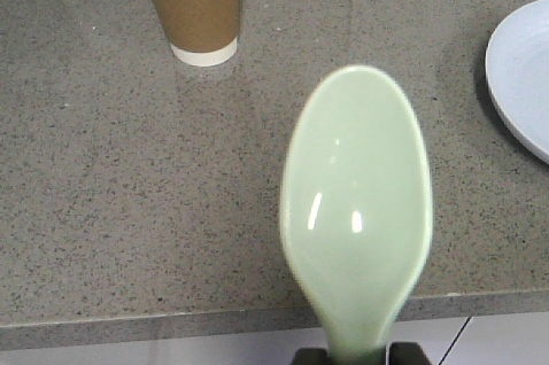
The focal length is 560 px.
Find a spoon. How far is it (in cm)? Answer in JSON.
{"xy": [356, 191], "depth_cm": 12.4}
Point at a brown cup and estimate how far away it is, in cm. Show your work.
Pixel: (200, 20)
Edge pixels: (163, 28), (239, 28)
Span in the image = 239 − 163 = 76 px
Real span ≈ 6.1 cm
Distance = focal length × real span / span in the image = 560 × 6.1 / 76 = 44.9 cm
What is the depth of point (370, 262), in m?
0.122
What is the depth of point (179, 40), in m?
0.469
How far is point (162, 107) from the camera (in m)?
0.466
